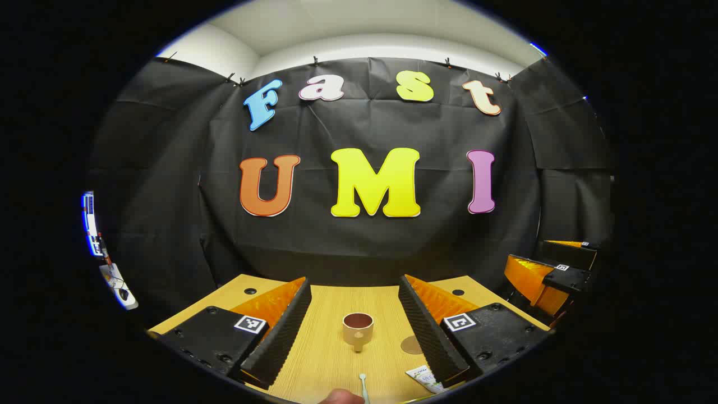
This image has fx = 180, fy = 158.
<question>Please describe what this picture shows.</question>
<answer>A fisheye view shows black and orange gripper jaws over a wooden table with a cup holding dark contents, in front of a black backdrop decorated with colorful letters.</answer>
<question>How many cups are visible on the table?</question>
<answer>One cup</answer>
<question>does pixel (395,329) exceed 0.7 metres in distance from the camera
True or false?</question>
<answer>False</answer>
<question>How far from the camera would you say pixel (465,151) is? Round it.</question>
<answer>0.61 metres</answer>
